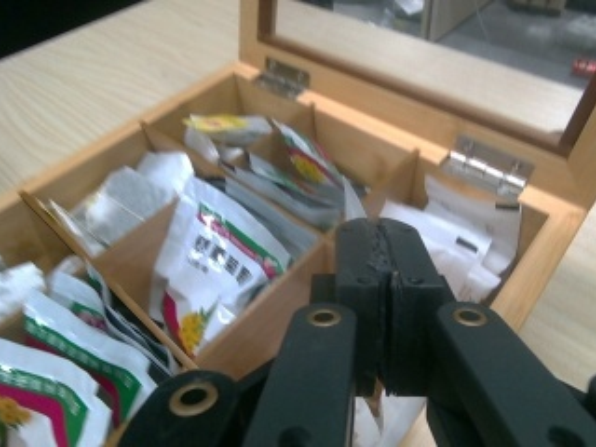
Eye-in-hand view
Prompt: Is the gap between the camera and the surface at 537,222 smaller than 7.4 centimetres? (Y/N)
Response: N.

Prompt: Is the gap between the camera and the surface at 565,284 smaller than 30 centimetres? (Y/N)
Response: Y.

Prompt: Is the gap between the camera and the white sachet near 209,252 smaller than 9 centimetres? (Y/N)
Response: N.

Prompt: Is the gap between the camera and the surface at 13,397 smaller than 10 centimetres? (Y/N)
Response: N.

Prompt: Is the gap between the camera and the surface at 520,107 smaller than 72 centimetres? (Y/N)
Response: Y.

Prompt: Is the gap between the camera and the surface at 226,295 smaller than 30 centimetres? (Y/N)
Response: Y.

